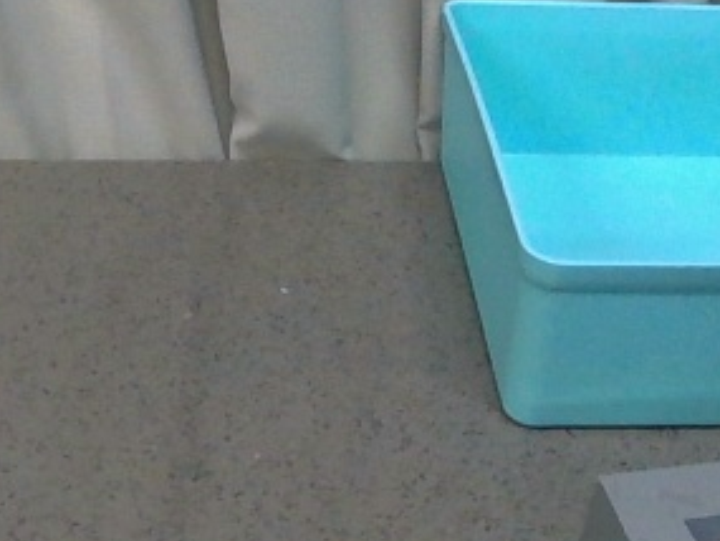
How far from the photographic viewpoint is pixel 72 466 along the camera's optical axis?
430 mm

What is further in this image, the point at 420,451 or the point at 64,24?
the point at 64,24

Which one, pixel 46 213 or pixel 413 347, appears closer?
pixel 413 347

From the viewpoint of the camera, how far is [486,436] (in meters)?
0.46

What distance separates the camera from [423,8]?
57.9cm

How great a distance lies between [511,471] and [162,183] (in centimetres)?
27.9

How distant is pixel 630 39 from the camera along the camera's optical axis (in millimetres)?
600

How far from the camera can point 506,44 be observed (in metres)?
0.59

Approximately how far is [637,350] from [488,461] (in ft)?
0.26

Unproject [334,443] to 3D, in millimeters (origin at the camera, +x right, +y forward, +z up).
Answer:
(-12, 450, -75)

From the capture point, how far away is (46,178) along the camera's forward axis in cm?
59.8

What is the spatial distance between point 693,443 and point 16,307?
0.33m

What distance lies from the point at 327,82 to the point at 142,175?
12.6 cm

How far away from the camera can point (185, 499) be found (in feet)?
1.38

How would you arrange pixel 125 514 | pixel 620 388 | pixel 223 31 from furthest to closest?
pixel 223 31 → pixel 620 388 → pixel 125 514

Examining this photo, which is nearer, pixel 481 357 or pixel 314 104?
pixel 481 357

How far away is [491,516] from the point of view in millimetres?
424

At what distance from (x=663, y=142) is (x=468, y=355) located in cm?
23.5

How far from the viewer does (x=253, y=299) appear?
0.52 meters

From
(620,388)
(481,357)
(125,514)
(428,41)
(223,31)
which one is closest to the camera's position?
(125,514)

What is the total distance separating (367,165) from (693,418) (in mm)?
257

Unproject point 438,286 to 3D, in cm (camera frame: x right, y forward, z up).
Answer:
(4.1, 53.9, -0.8)

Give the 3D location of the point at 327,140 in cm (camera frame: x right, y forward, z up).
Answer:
(-2.1, 61.7, 8.0)
